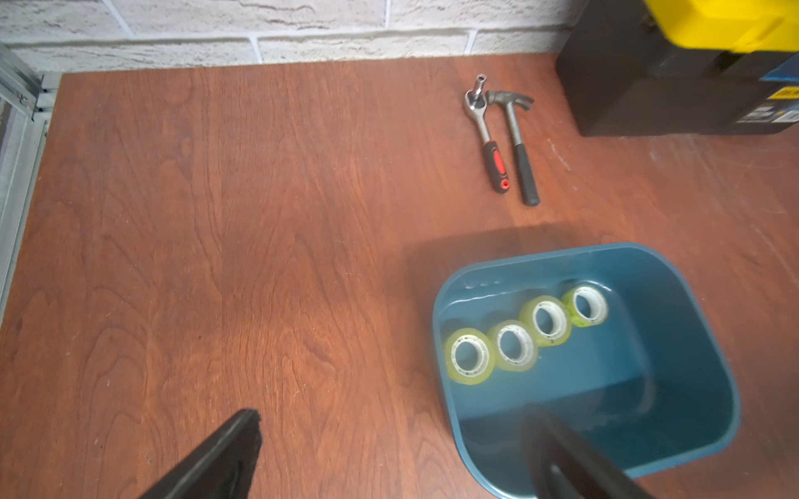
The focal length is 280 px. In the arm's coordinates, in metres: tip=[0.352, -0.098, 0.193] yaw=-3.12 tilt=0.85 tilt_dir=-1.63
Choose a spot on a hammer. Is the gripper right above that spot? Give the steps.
Hammer: at (509, 99)
Spot straight below the gripper: (377, 389)
Offset right in the image ≈ 0.176 m
Offset up in the image ≈ 0.343 m
Image right, in the arm's axes = (cos(yaw), sin(yaw)) = (cos(-3.12), sin(-3.12)) = (-1.000, -0.022)
Image up, in the arm's axes = (-sin(yaw), cos(yaw)) = (0.022, -1.000)
Move = offset right × image right + offset up × image up = 0.176 × (-1.000, -0.022) + 0.343 × (0.022, -1.000) = (-0.168, -0.347) m
Target = tip + move = (0.352, -0.098) + (-0.168, -0.347) = (0.184, -0.445) m
Length of the move = √((-0.168)² + (-0.347)²) = 0.386 m
Lined up (within 0.02 m)? 0.386 ≥ 0.02, so no
